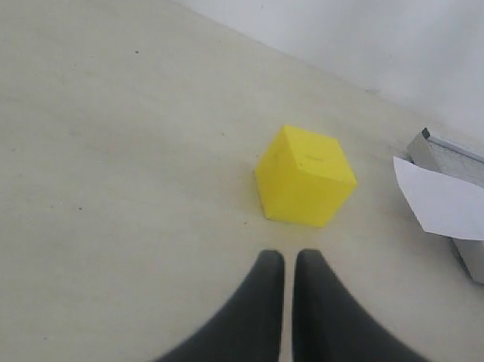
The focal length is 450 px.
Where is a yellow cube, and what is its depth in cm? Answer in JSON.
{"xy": [304, 176], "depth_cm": 36.5}
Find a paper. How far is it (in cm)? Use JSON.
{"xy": [455, 207], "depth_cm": 50.5}
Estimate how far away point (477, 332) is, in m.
0.43
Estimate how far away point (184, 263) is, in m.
0.32
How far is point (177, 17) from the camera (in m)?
0.59
